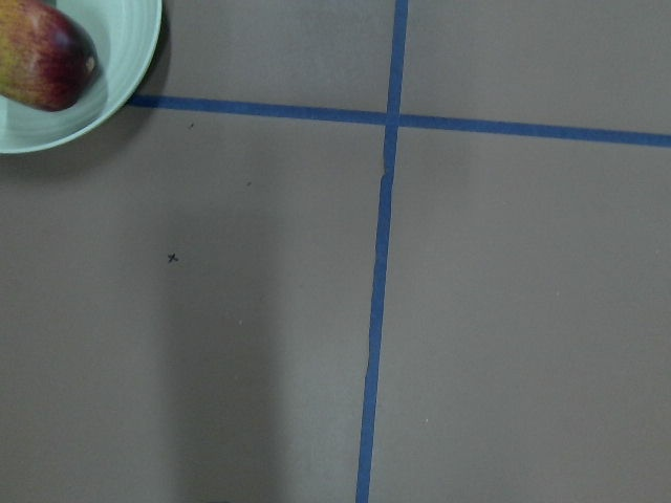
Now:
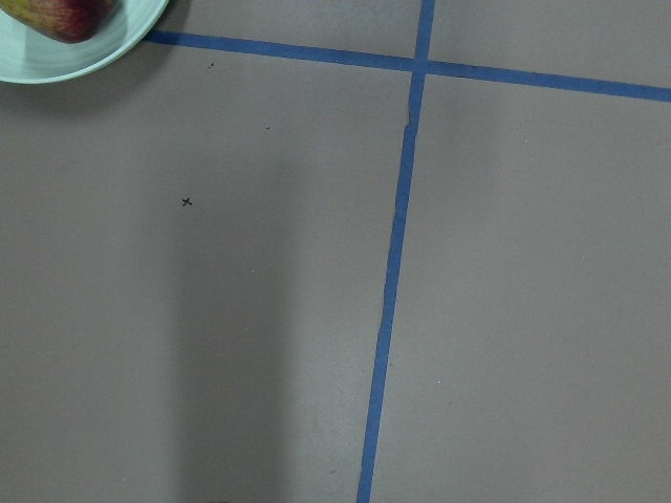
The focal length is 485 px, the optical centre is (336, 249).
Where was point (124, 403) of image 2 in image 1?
[117, 460]
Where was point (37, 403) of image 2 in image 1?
[29, 464]
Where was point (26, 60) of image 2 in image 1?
[10, 130]
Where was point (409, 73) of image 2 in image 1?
[382, 127]
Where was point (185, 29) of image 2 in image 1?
[165, 92]
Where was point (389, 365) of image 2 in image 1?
[377, 408]
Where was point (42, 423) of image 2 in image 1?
[35, 484]
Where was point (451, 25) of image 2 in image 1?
[420, 80]
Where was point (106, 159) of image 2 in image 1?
[92, 220]
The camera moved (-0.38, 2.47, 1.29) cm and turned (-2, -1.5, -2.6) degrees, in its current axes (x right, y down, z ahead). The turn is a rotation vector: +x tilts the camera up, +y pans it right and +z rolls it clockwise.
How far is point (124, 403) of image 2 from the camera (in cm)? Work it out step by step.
Same point in image 1: (117, 460)
Lens distortion: small
Without the rotation = (117, 460) rotated by (2, 1.5, 2.6) degrees = (126, 428)
Shift in y = 428 - 403 = 25 px
Pixels from centre = 428 - 249 = 179 px
Depth = (focal length × move down - pixels from centre × move ahead) / shift = (485 × 2.47 - 179 × 1.29) / 25 = (1197.95 - 230.91) / 25 = 967.04 / 25 = 38.7 cm
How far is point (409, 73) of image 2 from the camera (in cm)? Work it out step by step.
Same point in image 1: (382, 127)
Lens distortion: small
Without the rotation = (382, 127) rotated by (2, 1.5, 2.6) degrees = (401, 111)
Shift in y = 111 - 73 = 38 px
Pixels from centre = 111 - 249 = -138 px
Depth = (focal length × move down - pixels from centre × move ahead) / shift = (485 × 2.47 - (-138) × 1.29) / 38 = (1197.95 - (-178.02)) / 38 = 1375.97 / 38 = 36.2 cm
